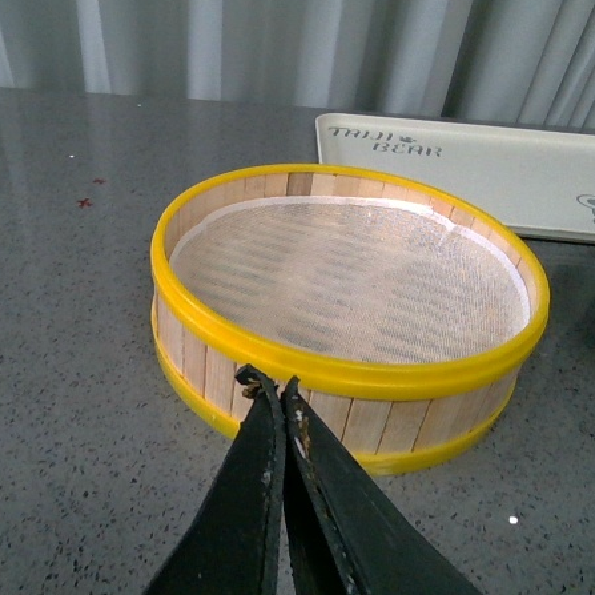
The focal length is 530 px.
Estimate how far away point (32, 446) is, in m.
0.256
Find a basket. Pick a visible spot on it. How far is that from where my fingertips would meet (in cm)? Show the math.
Where the fingertips would meet: pixel (268, 409), depth ≈ 10.2 cm
Basket: pixel (362, 282), depth ≈ 33.3 cm
Ahead = object depth - fingertip depth = 33.3 - 10.2 = 23.1 cm
Right of the fingertips ≈ 8.0 cm
Down from the fingertips ≈ -3.0 cm
Total distance = √(ahead² + right² + down²) = √(23.1² + 8.0² + (-3.0)²) = 24.6 cm
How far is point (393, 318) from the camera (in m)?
0.304
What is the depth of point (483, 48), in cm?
68.7
